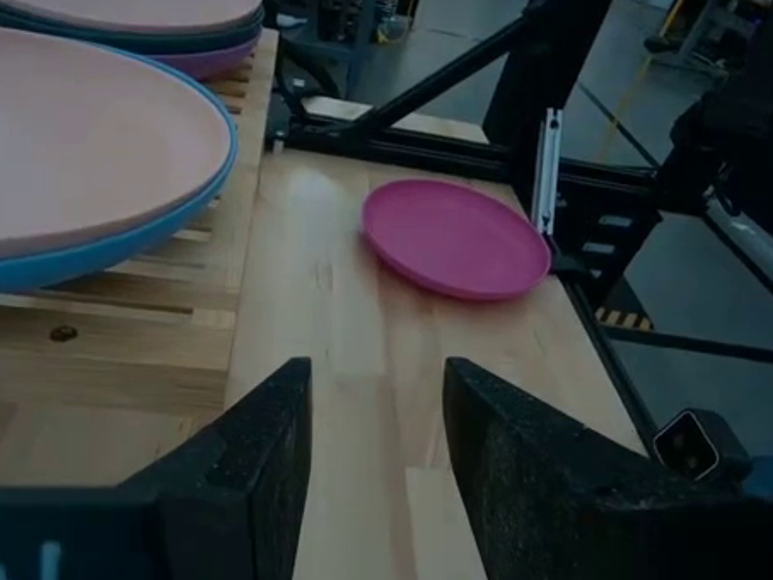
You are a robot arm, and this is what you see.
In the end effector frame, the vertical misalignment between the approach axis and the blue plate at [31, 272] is 0.8 cm up.
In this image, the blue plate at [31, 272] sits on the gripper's left.
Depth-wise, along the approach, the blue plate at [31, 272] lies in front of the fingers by 5.1 cm.
